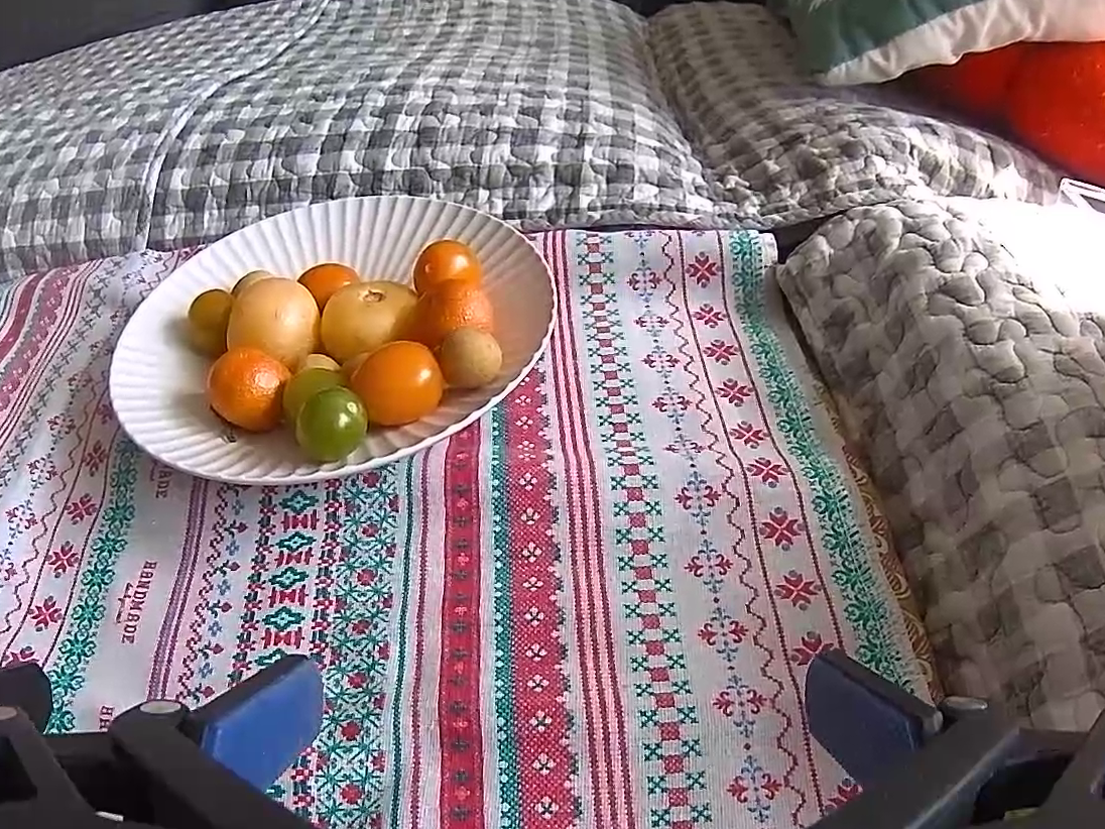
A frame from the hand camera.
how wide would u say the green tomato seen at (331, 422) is 2.9 cm.
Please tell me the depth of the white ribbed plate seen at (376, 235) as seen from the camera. 38.7 cm.
